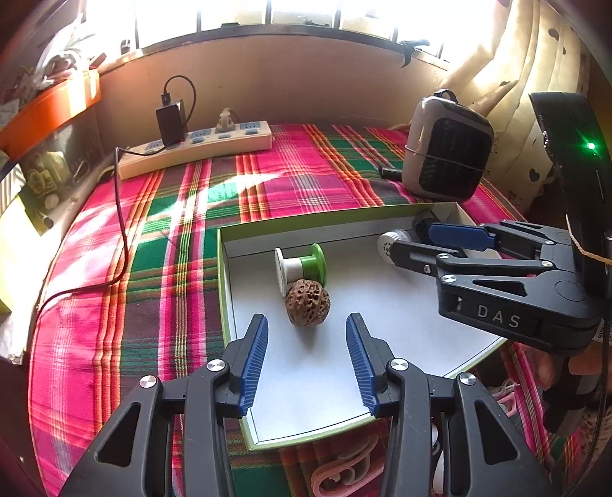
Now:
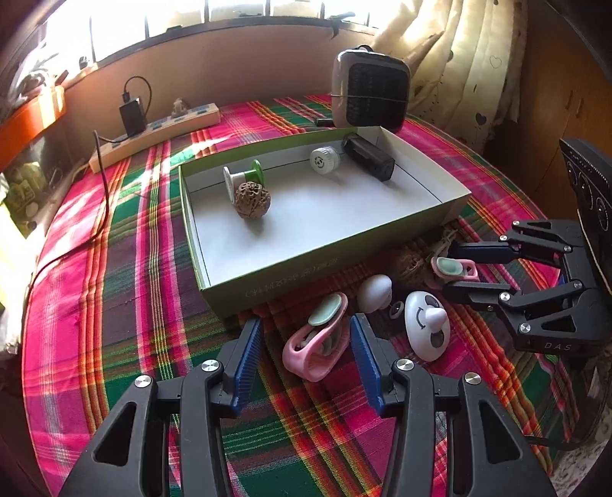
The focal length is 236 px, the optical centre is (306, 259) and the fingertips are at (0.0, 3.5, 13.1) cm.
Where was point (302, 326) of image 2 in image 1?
[331, 460]
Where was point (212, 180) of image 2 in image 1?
[258, 248]
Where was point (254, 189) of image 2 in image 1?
[313, 295]
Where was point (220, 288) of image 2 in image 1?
[269, 446]
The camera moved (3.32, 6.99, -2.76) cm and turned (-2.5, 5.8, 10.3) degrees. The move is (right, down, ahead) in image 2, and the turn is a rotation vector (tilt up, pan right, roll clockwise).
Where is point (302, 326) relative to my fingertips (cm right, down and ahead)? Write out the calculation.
In image 1: (331, 460)
Lens distortion: too large to triangulate
Depth by eye ≈ 13.8 cm
Right of the camera = (x − centre x) × depth ÷ focal length = (302 − 306) × 13.8 ÷ 236 = -0.2 cm
Down from the camera = (y − centre y) × depth ÷ focal length = (326 − 259) × 13.8 ÷ 236 = 3.9 cm
From the fingertips = (right, down, depth) − fingertips = (-0.2, 3.9, 13.8) − (0.0, 3.5, 13.1) = (-0.2, 0.4, 0.7) cm
Between the fingers? maybe
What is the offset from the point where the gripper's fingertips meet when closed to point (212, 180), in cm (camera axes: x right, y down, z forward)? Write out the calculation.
In image 1: (258, 248)
Lens distortion: too large to triangulate
Depth by eye ≈ 21.1 cm
Right of the camera ≈ -9.2 cm
Down from the camera ≈ -7.9 cm
From the fingertips = (right, down, depth) − fingertips = (-9.2, -7.9, 21.1) − (0.0, 3.5, 13.1) = (-9.2, -11.4, 8.0) cm
Between the fingers? no
